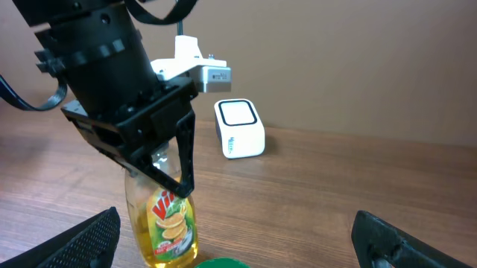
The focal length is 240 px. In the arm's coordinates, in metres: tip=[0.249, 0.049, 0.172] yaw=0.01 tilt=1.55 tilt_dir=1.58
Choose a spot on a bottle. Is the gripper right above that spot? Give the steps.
Bottle: pixel (161, 211)
Going straight down, the gripper lands: below the image
Gap right in the image ≈ -0.064 m
Gap up in the image ≈ 0.089 m
Image right, in the arm's axes = (cos(yaw), sin(yaw)) = (cos(0.01), sin(0.01)) = (1.000, 0.010)
Image up, in the arm's axes = (-sin(yaw), cos(yaw)) = (-0.010, 1.000)
Move = gap right × image right + gap up × image up = -0.064 × (1.000, 0.010) + 0.089 × (-0.010, 1.000) = (-0.065, 0.088) m
Goal = tip + move = (0.249, 0.049) + (-0.065, 0.088) = (0.184, 0.137) m
Length of the move = √((-0.065)² + 0.088²) = 0.109 m
Lined up (within 0.02 m)? 0.109 ≥ 0.02, so no
